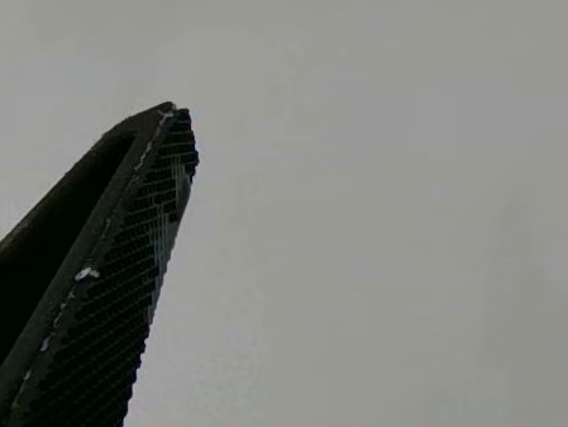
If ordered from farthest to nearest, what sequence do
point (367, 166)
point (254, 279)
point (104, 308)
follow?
point (367, 166) > point (254, 279) > point (104, 308)

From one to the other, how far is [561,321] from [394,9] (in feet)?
0.65

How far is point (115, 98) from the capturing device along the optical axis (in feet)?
1.33

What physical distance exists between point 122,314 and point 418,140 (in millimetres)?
277

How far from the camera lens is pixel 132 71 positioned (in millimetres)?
415

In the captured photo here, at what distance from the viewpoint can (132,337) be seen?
0.11m

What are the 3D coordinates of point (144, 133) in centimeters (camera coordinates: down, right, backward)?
(-1.1, -1.8, -11.7)

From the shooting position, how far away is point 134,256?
0.353 feet

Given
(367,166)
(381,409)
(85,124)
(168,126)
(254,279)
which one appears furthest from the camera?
(85,124)

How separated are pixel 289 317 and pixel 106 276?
0.22m

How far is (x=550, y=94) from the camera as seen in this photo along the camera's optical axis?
37.2 cm

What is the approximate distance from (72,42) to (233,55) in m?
0.08

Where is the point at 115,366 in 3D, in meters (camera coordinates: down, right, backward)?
(0.018, -0.019, -0.102)

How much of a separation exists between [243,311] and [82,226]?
22.2 centimetres

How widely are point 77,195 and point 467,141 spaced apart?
10.89 inches

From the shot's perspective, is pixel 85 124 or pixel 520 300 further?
pixel 85 124

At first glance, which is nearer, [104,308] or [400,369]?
[104,308]

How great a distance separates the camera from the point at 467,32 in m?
0.41

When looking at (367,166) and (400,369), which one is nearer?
(400,369)

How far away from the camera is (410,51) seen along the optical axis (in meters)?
0.40

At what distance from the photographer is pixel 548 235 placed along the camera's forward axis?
1.066ft

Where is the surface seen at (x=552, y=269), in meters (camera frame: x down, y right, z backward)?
(0.022, 0.105, -0.314)

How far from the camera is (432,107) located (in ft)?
1.24
